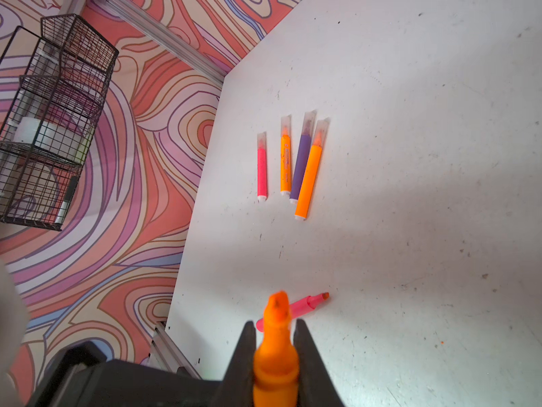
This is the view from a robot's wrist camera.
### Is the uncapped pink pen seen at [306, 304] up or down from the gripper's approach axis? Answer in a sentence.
In the end effector's frame, pointing straight at the uncapped pink pen seen at [306, 304] requires the gripper to move down.

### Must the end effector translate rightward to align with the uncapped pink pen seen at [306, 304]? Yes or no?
yes

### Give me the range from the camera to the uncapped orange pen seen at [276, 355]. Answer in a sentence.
The distance from the camera to the uncapped orange pen seen at [276, 355] is 0.069 metres.

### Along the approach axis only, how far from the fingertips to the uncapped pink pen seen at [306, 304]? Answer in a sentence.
In the gripper's forward direction, the gap from the tips to the uncapped pink pen seen at [306, 304] measures 0.119 metres.

